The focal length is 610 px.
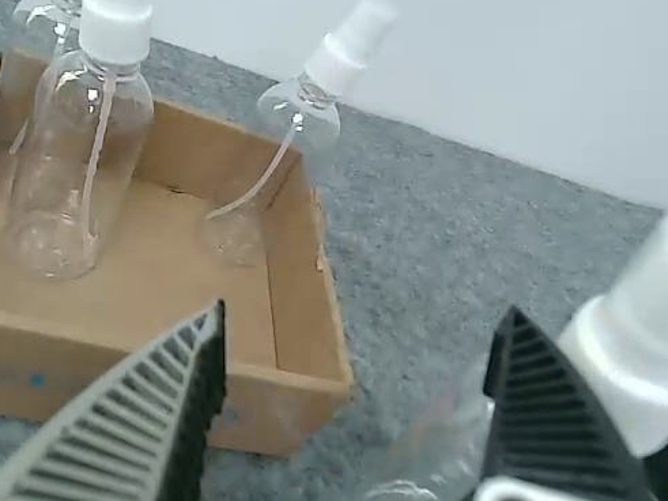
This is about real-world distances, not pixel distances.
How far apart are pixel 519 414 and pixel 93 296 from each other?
0.27 meters

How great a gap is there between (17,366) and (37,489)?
176 millimetres

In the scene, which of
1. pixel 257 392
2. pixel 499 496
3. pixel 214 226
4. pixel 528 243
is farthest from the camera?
pixel 528 243

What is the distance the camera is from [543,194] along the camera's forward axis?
0.63 metres

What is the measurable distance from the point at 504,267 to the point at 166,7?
0.37 meters

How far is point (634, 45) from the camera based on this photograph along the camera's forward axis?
0.64m

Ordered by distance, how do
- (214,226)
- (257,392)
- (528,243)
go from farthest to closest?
(528,243)
(214,226)
(257,392)

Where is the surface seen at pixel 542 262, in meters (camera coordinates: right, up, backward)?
(0.179, -0.010, -0.542)

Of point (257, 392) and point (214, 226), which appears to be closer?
point (257, 392)

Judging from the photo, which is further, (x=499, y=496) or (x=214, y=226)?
(x=214, y=226)

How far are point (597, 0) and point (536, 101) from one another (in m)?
0.11

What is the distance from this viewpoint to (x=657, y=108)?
69.9 centimetres

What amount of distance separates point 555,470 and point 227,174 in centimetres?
32.4

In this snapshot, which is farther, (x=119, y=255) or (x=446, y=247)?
(x=446, y=247)

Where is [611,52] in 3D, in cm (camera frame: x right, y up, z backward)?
(28.1, 20.2, -63.8)

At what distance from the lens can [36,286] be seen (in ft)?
0.99

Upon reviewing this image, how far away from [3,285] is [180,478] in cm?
24.9

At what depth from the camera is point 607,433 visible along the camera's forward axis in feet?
0.28

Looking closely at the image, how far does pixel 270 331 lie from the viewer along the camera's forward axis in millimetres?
357

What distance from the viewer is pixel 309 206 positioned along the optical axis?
1.169 feet

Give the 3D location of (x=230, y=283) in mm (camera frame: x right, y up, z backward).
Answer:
(-62, -20, -364)

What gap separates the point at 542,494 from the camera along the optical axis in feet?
0.25

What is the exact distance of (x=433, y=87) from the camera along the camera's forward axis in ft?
2.06
